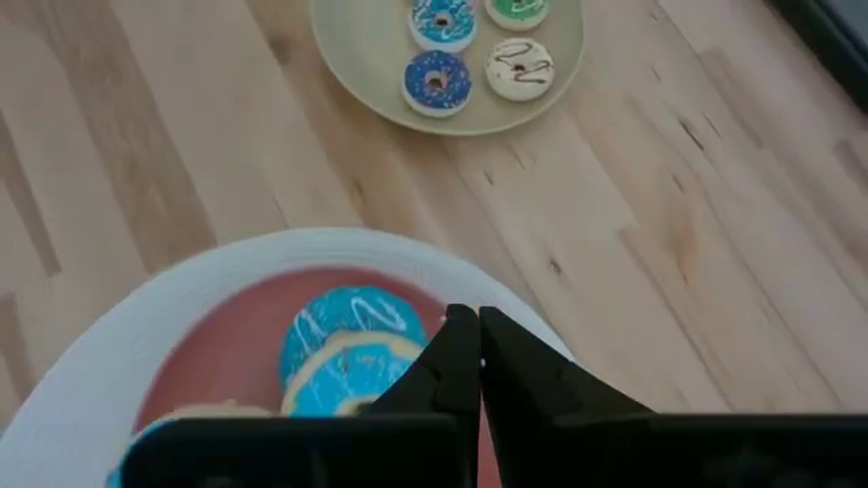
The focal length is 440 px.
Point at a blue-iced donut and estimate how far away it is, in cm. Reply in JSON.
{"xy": [438, 83], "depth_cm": 30.7}
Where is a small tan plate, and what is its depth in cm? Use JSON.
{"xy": [369, 48], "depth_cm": 32.2}
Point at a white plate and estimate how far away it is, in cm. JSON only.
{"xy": [64, 439], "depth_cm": 24.5}
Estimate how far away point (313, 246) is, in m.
0.29
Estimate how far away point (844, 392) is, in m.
0.30
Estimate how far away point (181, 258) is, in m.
0.28
